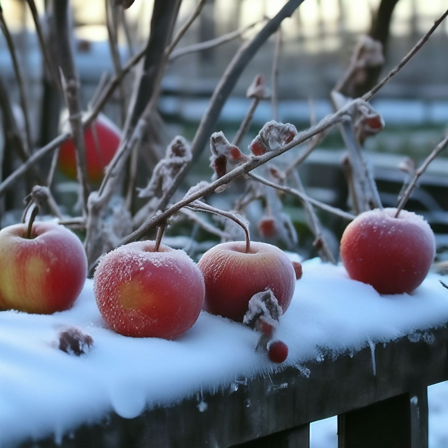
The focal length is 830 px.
* **depth at the frozen leaf at <223, 154>:** 22.3 inches
* **the frost-covered twig at <244, 169> depth estimate:** 21.7 inches
* **the apple with yellow patch at <148, 290> camera depth:** 22.4 inches
* **Euclidean distance the apple with yellow patch at <148, 290> to the frost-covered twig at <244, 169>:** 4.2 inches
* **the apple stem at <225, 214> range from camera:** 22.8 inches
* **Euclidean distance the apple stem at <225, 214> to the frozen leaf at <223, 154>:** 1.7 inches
* **the spot at pixel <140, 289> observed depth:** 22.4 inches
* **the spot at pixel <227, 326> or the spot at pixel <47, 379> nearer camera:** the spot at pixel <47, 379>
